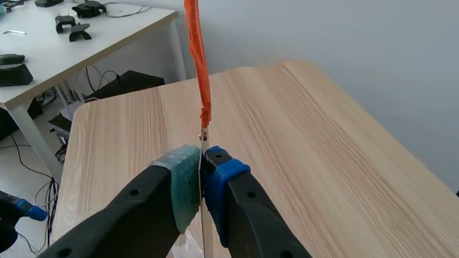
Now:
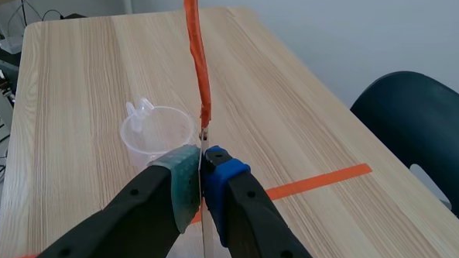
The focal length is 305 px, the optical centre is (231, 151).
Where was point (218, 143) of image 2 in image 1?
out of view
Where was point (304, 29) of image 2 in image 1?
[375, 68]
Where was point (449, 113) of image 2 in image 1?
out of view
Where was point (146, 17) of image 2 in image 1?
[194, 83]
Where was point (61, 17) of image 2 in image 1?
[117, 76]
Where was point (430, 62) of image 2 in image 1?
out of view
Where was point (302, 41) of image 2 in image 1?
[373, 82]
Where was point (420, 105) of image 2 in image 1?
out of view
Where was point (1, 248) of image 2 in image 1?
out of view
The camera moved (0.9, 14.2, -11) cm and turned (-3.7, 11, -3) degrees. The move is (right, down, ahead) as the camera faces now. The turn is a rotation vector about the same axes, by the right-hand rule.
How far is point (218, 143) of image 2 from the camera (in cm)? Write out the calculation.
Same point in image 1: out of view, so can't triangulate
Depth by eye ≈ 51.4 cm
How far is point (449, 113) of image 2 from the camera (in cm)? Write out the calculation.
Same point in image 1: out of view, so can't triangulate
Depth by eye ≈ 53.6 cm
